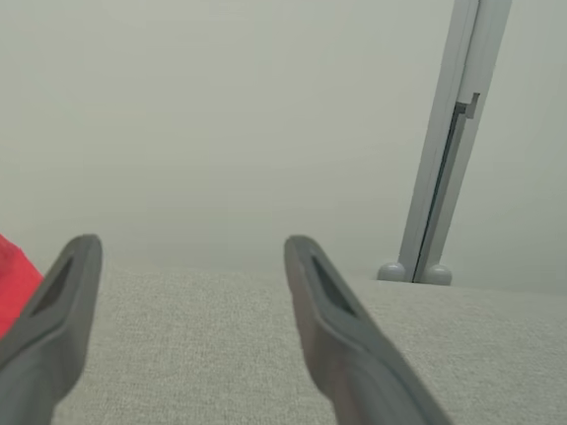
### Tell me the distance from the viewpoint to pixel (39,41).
623 mm

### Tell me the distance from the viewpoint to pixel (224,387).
304 mm

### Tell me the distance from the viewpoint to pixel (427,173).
727 mm

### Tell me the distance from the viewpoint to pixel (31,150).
681 mm

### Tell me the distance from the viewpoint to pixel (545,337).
403 mm

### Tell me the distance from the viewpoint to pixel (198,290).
422 mm

